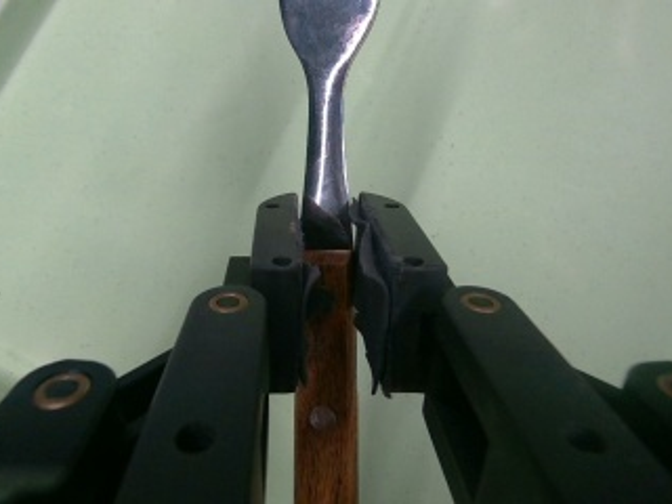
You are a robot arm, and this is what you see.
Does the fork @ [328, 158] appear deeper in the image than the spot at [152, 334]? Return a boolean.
False
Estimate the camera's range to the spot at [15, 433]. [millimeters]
49
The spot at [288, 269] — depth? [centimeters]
7.7
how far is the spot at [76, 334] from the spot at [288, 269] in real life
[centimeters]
10.5
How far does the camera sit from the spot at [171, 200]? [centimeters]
15.3
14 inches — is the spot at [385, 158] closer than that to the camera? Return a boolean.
True
